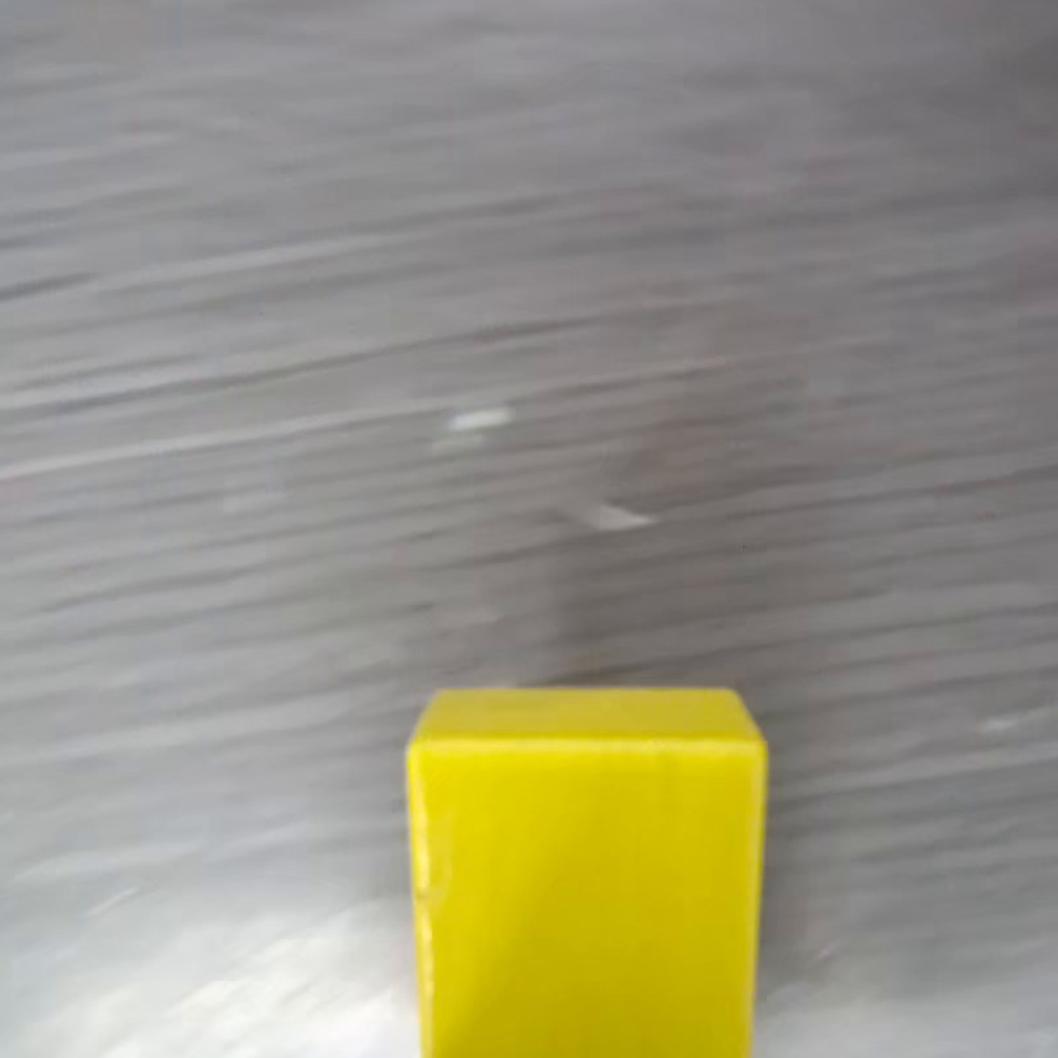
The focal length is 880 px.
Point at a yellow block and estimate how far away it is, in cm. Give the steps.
Position in the image: (584, 802)
Endpoints: (425, 1053), (749, 1053)
Apparent size = 749 - 425 = 324 px
Physical size ≈ 2.8 cm
Distance = focal length × physical size / apparent size = 880 × 2.8 / 324 = 7.6 cm
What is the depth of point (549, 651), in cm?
10.2
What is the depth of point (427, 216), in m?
0.09
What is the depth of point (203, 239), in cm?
9.3
